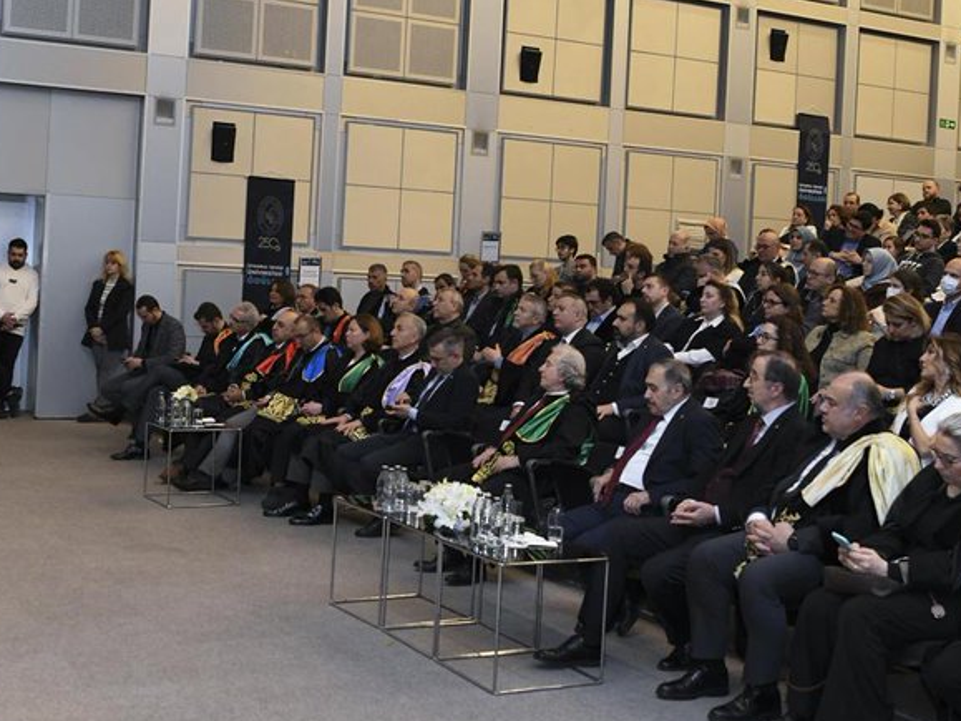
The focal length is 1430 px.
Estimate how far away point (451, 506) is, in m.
5.434
